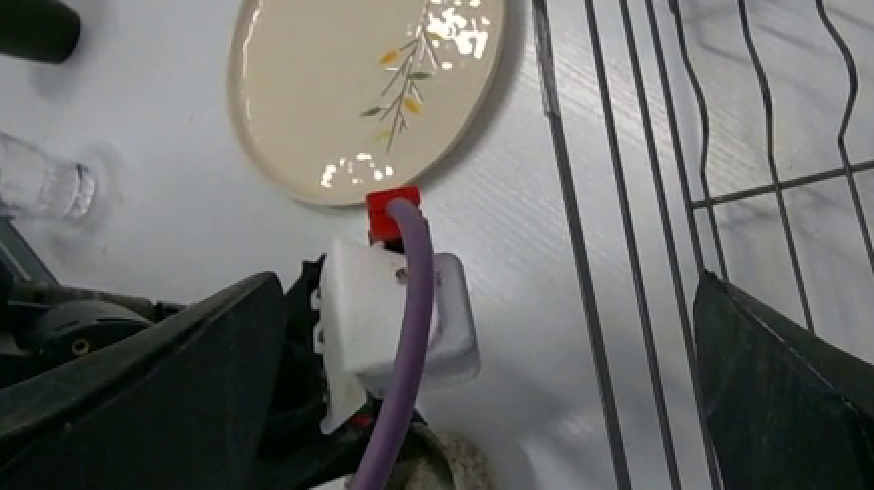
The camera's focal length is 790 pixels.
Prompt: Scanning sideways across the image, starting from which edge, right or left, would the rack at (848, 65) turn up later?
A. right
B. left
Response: B.

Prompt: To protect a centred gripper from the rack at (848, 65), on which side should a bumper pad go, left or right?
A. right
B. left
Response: A.

